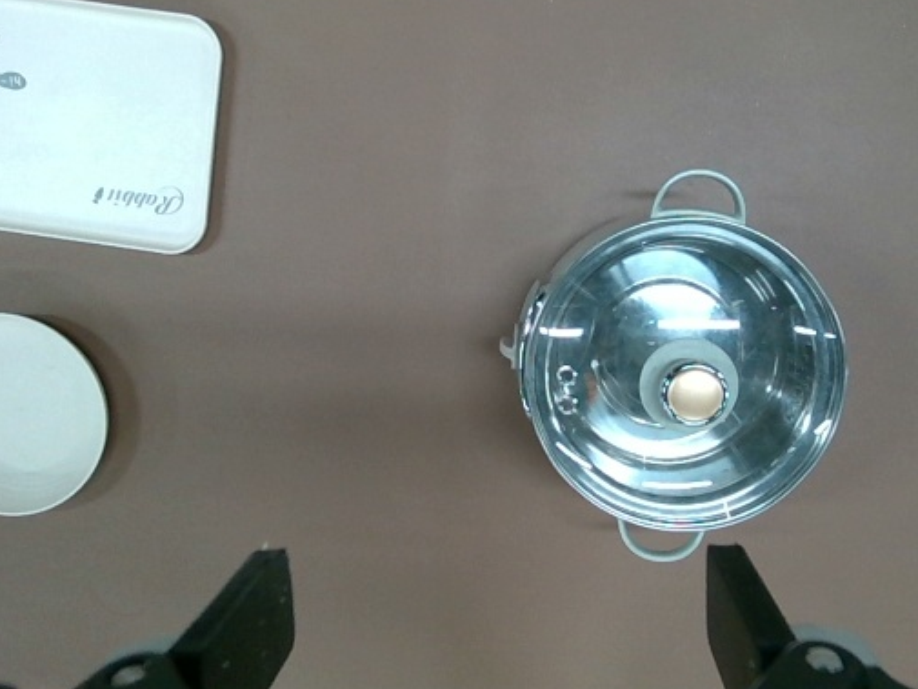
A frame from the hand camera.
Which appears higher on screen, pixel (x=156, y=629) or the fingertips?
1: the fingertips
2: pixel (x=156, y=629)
1: the fingertips
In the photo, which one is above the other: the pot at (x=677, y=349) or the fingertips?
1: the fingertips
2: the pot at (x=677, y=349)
2: the pot at (x=677, y=349)
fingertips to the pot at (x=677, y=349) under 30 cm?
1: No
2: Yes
1: No
